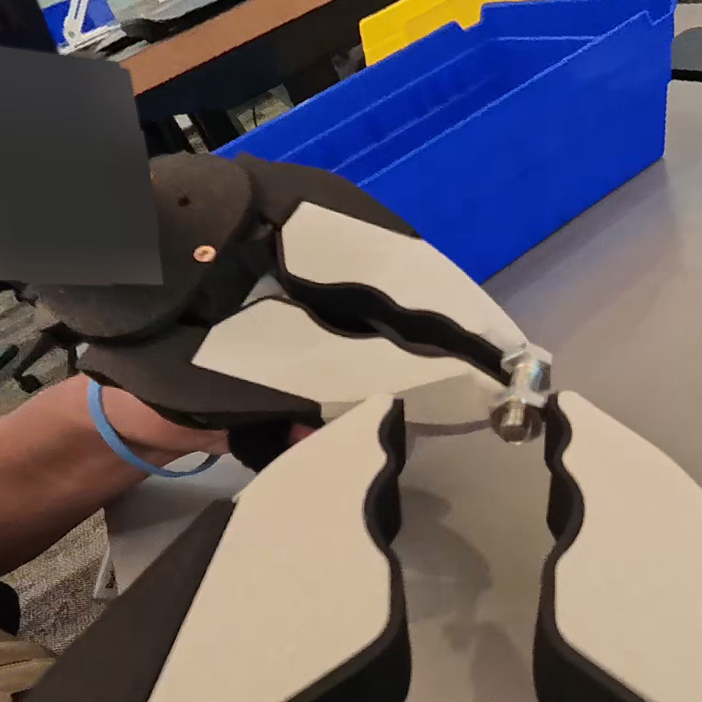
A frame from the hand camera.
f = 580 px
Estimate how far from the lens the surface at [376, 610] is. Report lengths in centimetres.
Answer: The depth is 7.1 cm.
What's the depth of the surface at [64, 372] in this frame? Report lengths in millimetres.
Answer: I'd say 2578 mm.
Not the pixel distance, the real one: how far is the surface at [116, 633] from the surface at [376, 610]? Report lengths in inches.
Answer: Roughly 1.3 in.
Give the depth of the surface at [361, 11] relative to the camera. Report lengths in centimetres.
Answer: Roughly 81.4 cm.
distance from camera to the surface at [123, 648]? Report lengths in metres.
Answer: That's 0.072 m.
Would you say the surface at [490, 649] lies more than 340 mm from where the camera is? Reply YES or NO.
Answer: NO
